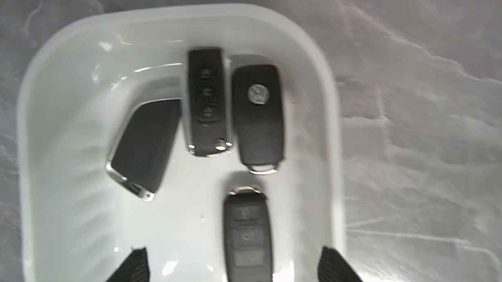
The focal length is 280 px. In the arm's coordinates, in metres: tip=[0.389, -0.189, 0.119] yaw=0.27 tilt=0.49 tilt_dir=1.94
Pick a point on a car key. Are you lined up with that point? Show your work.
Car key: at (248, 227)
Going straight down, the gripper lands at: (247, 186)
Offset right in the image ≈ 0.000 m
Offset up in the image ≈ -0.023 m
Image right, in the arm's axes = (cos(yaw), sin(yaw)) = (cos(0.27), sin(0.27)) = (0.964, 0.267)
Image up, in the arm's axes = (-sin(yaw), cos(yaw)) = (-0.267, 0.964)
Move = offset right × image right + offset up × image up = 0.000 × (0.964, 0.267) + (-0.023) × (-0.267, 0.964) = (0.006, -0.022) m
Goal = tip + move = (0.389, -0.189) + (0.006, -0.022) = (0.395, -0.211) m
Distance to move = √(0.006² + (-0.022)²) = 0.023 m
Lined up (within 0.02 m)? 0.023 ≥ 0.02, so no
